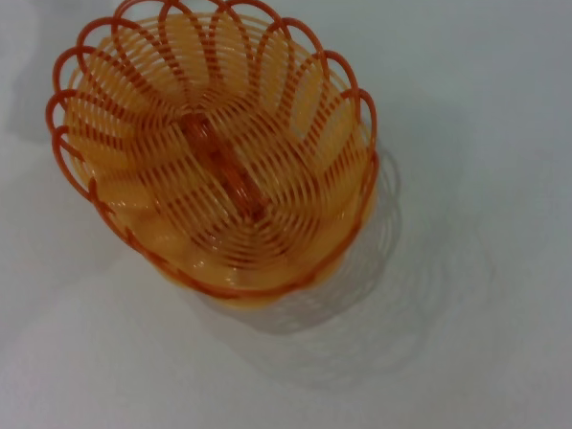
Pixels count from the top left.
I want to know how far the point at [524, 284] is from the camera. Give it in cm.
Its depth is about 28 centimetres.

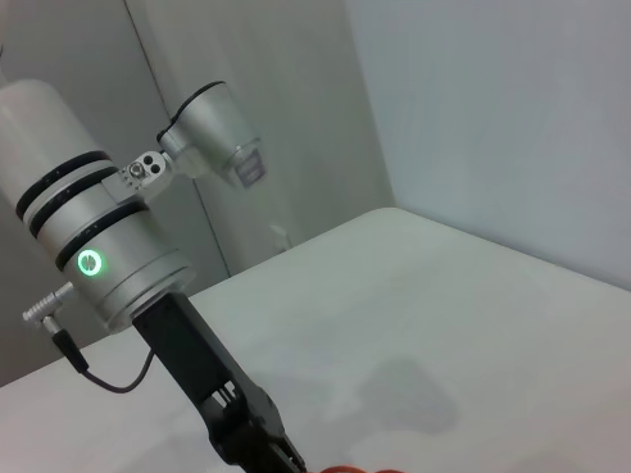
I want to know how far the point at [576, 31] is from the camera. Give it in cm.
Its depth is about 54 centimetres.

